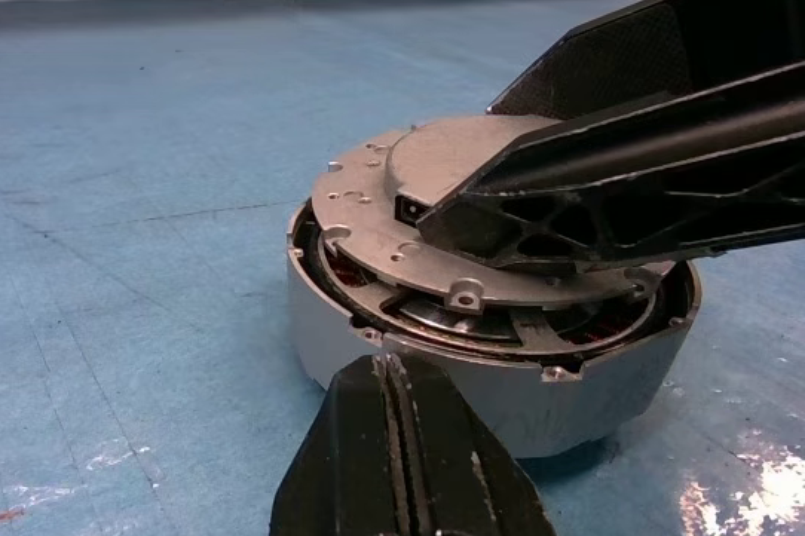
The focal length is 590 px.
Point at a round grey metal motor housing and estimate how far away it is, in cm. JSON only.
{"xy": [559, 358], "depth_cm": 10.6}
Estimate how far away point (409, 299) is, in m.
0.11
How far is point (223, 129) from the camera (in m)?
0.27
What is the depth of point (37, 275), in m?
0.17
